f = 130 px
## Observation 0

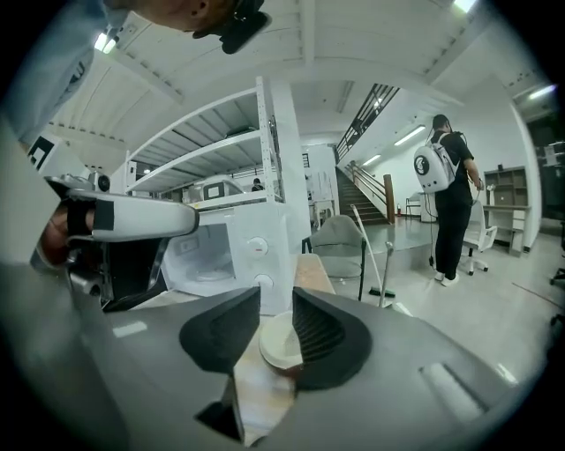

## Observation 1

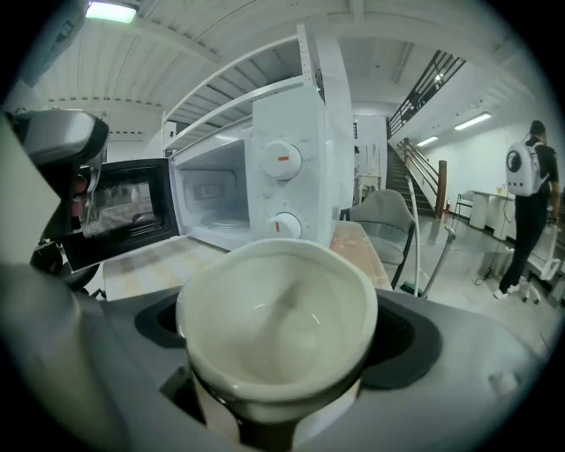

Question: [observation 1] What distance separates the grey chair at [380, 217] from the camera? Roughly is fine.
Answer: About 89 centimeters

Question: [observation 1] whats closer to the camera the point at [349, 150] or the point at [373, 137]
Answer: The point at [349, 150]

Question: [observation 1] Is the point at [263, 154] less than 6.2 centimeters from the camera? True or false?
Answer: False

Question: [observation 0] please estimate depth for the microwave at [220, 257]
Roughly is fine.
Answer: About 59 centimeters

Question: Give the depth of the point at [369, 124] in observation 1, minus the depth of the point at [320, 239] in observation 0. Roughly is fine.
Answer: 107 centimeters

